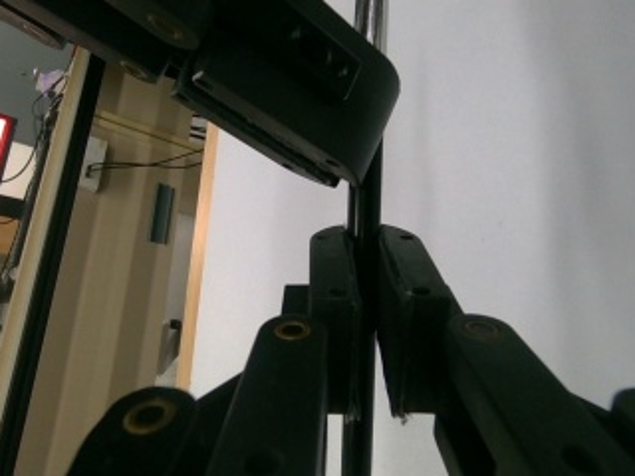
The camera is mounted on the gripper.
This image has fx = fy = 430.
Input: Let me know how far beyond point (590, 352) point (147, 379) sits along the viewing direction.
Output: Point (147, 379) is farther from the camera than point (590, 352) by 123.5 centimeters.
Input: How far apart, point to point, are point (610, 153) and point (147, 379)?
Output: The 3D distance between point (610, 153) and point (147, 379) comes to 146.5 centimeters.
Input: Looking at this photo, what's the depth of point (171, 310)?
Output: Measured from the camera, point (171, 310) is 216.4 centimeters away.
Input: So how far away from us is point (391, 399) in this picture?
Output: Measured from the camera, point (391, 399) is 8.5 centimeters away.
